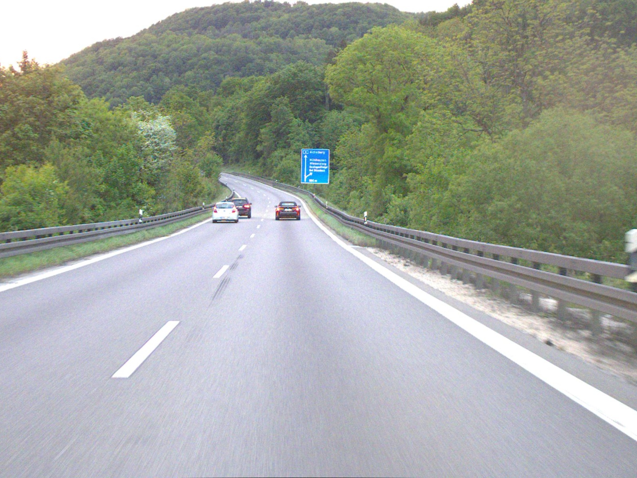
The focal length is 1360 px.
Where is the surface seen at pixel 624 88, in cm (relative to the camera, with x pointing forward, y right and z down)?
(7516, 1677, -822)

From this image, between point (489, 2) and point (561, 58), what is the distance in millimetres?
5285

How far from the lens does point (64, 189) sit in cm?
5481

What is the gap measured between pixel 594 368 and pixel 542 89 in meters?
65.8

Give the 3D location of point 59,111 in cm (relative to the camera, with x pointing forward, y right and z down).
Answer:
(7303, -1391, -680)

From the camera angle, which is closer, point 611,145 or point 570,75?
point 611,145

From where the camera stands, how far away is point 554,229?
6108 centimetres

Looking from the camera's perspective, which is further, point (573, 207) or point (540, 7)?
point (540, 7)

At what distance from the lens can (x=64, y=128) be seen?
76.5 metres

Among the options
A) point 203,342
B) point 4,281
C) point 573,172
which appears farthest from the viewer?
point 573,172

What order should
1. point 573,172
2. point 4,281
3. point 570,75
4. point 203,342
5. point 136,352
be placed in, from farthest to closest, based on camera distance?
point 570,75
point 573,172
point 4,281
point 203,342
point 136,352

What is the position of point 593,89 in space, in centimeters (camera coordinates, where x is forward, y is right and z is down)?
(7441, 1492, -809)

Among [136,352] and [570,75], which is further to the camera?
[570,75]

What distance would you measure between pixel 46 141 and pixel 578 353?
190 ft

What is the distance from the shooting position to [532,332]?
1752cm

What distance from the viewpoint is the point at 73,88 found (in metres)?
73.2

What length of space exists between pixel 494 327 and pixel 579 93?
5715cm

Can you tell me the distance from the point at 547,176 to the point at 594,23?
20.3m

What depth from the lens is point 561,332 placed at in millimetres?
17568

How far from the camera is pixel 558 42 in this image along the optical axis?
260ft

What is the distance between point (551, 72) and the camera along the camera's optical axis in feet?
257

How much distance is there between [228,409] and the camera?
10.6 metres

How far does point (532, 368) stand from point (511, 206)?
4917 cm
